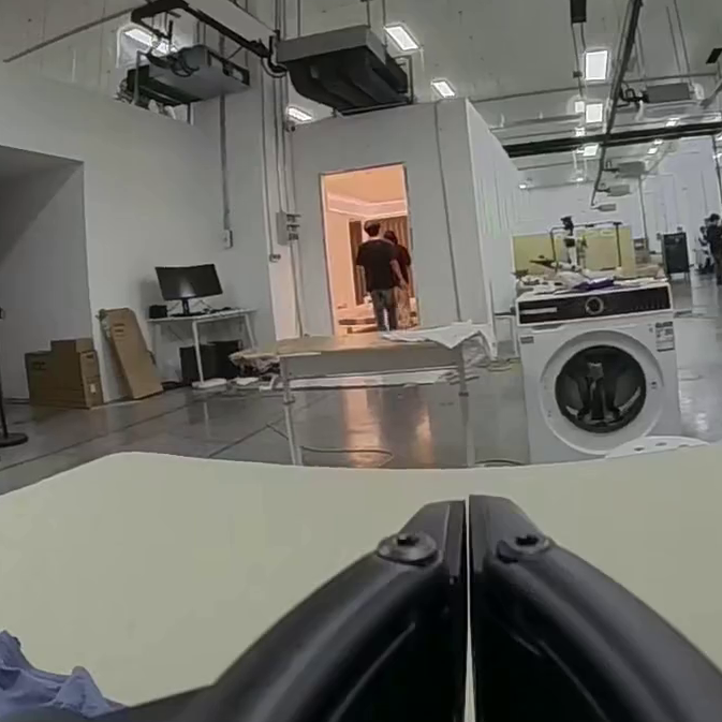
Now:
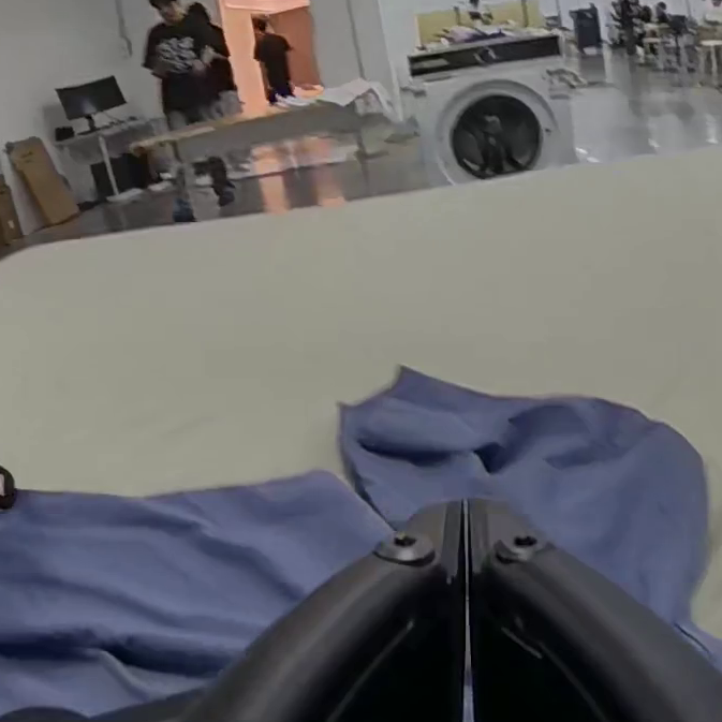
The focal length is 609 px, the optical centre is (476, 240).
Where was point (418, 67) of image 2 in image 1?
[528, 313]
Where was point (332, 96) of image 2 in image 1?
[438, 335]
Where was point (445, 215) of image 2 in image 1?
[573, 502]
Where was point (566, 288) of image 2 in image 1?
[713, 611]
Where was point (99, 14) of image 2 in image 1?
[205, 201]
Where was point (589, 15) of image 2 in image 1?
[677, 240]
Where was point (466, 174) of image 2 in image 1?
[568, 424]
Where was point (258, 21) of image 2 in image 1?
[357, 227]
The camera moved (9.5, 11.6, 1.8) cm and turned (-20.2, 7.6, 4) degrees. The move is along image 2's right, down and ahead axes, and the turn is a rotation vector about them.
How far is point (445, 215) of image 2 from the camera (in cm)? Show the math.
Match in image 1: (573, 502)
Lens distortion: too large to triangulate
Depth ≈ 103.0 cm
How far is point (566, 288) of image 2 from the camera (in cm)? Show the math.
Match in image 1: (713, 611)
Lens distortion: too large to triangulate
Depth ≈ 67.6 cm
